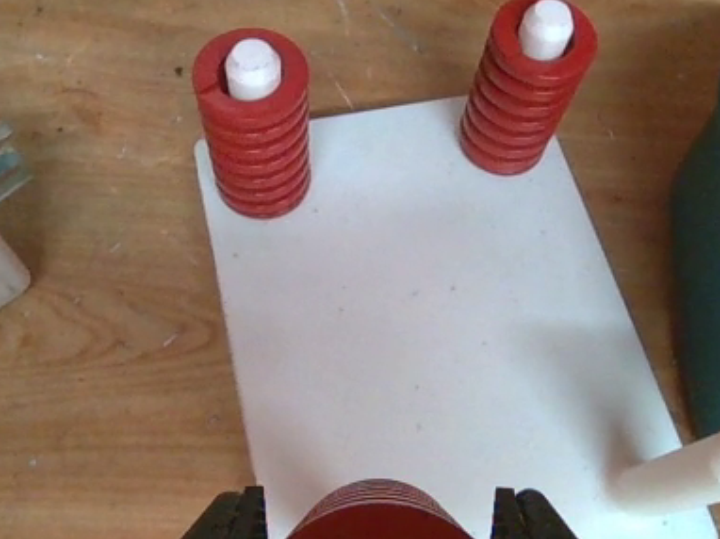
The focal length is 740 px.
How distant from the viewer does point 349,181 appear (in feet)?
0.778

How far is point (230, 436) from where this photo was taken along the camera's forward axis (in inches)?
8.53

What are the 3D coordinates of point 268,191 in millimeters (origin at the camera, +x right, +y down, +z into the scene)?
(-27, -23, 215)

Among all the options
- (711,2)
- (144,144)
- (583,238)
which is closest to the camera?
(583,238)

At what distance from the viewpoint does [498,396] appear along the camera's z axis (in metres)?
0.212

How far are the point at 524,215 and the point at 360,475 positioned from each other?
0.097m

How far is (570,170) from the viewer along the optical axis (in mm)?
245

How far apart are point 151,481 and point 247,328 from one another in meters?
0.051

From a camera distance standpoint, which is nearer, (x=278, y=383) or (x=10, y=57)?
(x=278, y=383)

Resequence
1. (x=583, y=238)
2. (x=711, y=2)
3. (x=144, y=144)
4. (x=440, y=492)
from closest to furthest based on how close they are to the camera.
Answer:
(x=440, y=492), (x=583, y=238), (x=144, y=144), (x=711, y=2)

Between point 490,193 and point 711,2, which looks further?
point 711,2

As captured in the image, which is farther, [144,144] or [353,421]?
[144,144]

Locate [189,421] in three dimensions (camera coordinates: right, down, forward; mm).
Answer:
(-50, 45, 217)

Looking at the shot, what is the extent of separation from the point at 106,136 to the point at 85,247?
0.140 ft

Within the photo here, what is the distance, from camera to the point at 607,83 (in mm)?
280

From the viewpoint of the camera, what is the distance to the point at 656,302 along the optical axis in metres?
0.244

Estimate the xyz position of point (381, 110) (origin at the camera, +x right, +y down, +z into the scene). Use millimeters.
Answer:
(7, -54, 249)

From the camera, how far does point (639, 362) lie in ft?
0.715

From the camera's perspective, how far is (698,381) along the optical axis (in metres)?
0.216

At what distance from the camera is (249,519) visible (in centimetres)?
8.2

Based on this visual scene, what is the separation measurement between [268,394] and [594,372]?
3.77 inches

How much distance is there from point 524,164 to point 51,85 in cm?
16.8

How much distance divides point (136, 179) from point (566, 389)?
0.507ft
